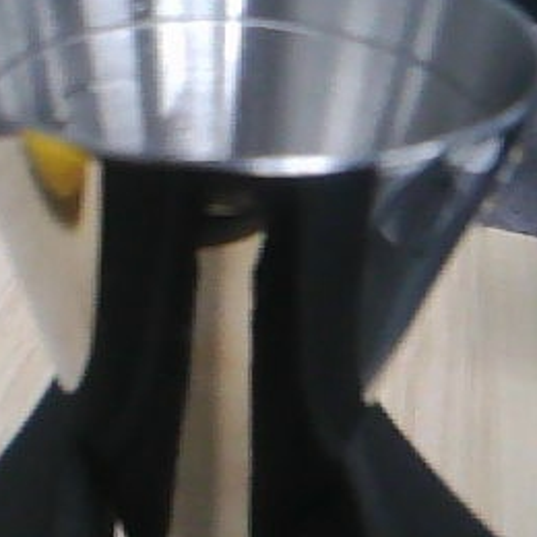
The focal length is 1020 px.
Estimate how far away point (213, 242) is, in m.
0.065
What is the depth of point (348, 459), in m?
0.086
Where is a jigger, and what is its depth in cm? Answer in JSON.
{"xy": [242, 135], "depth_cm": 11.2}
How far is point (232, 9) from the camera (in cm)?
10.9
